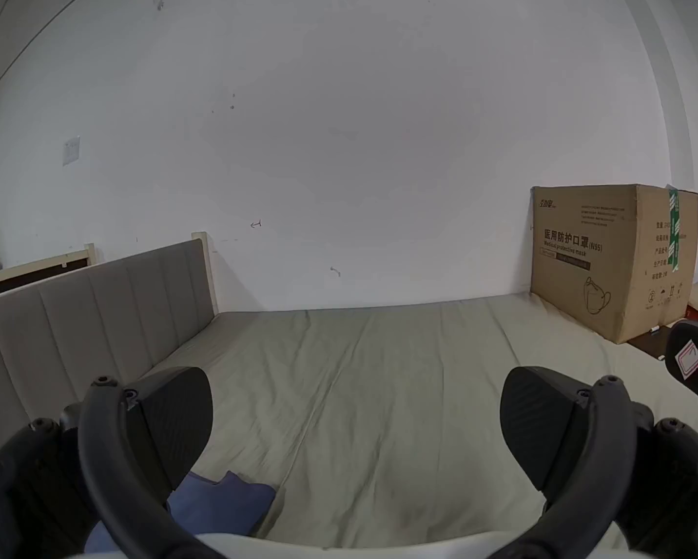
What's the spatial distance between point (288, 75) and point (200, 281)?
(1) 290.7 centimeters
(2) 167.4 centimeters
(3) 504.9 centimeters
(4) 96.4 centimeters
4
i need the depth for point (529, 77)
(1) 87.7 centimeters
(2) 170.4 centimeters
1
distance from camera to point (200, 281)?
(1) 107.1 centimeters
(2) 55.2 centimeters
1
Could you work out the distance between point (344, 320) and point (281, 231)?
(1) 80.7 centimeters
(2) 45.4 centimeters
2
